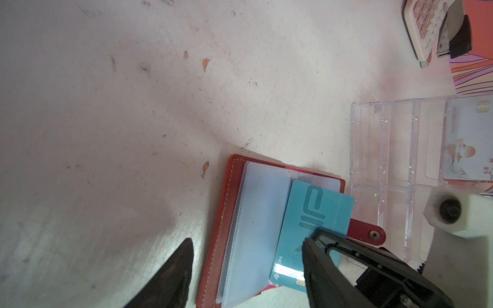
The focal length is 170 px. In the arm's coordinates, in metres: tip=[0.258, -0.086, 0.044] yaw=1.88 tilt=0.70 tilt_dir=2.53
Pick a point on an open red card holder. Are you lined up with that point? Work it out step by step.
Open red card holder: pixel (220, 226)
Where the gripper would land, going straight down: (219, 224)
Offset right in the picture ~ 0.000 m
Offset up in the picture ~ -0.002 m
Picture right, in the arm's axes = (cos(yaw), sin(yaw)) = (cos(1.88), sin(1.88)) = (-0.304, 0.953)
Picture up, in the arm's axes = (-sin(yaw), cos(yaw)) = (-0.953, -0.304)
Move = offset right * picture right + offset up * picture up = 0.000 * (-0.304, 0.953) + (-0.002) * (-0.953, -0.304) = (0.002, 0.001) m
New position = tip + move = (0.258, -0.086) + (0.002, 0.001) = (0.260, -0.085) m
Length of the move = sqrt(0.002**2 + 0.001**2) = 0.002 m
Lined up (within 0.02 m)? 0.002 < 0.02, so yes
